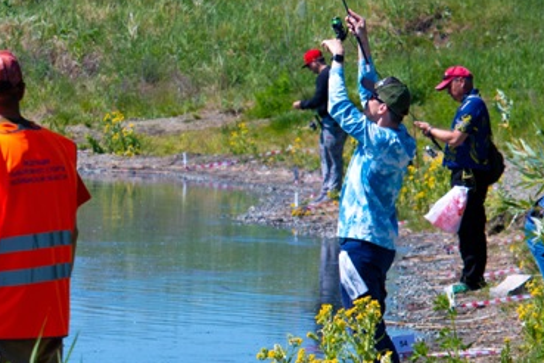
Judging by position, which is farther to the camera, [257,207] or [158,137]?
[158,137]

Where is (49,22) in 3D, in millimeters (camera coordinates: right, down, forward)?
(-4696, -3346, 69744)

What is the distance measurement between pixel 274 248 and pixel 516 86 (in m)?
18.4

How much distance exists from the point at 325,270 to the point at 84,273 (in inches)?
89.6

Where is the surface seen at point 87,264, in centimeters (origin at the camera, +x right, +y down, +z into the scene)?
(-164, 74, 2942)

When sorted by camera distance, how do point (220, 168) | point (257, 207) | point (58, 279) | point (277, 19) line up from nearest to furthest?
point (58, 279)
point (257, 207)
point (220, 168)
point (277, 19)

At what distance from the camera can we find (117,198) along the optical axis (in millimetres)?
41734

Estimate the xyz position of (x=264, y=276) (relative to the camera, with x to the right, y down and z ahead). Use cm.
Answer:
(-6, 82, 2847)

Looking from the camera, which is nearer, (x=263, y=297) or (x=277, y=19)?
(x=263, y=297)

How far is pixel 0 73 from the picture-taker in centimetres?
1198

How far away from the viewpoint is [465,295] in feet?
84.4

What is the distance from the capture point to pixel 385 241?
1676cm

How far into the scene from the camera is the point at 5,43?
68.9m

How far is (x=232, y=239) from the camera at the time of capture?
3380cm

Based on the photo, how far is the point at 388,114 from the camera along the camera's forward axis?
17.0 m

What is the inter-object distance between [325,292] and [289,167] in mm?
22484

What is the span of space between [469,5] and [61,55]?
8407mm

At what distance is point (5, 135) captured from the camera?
11.8 m

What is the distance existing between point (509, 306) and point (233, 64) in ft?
127

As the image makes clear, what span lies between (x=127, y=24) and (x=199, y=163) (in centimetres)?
1832

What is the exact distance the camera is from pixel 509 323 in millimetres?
22972

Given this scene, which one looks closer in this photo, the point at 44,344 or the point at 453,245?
the point at 44,344

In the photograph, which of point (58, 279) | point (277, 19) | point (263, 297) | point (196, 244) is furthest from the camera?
point (277, 19)
